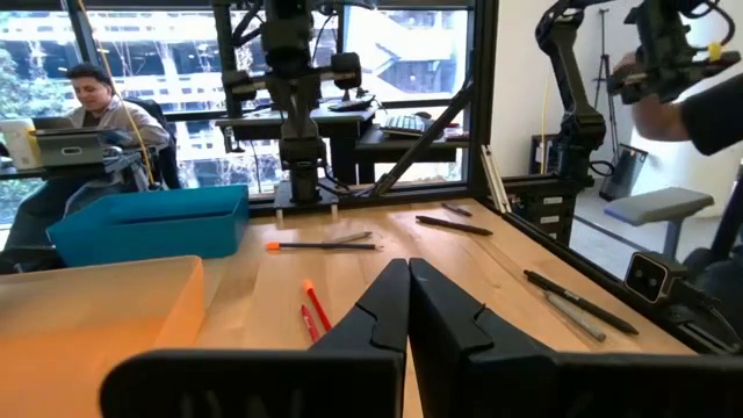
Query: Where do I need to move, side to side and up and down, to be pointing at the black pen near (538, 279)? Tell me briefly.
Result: Just 19.2cm to the right and 18.1cm down.
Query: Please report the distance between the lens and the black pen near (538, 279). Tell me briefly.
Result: Around 46.6cm.
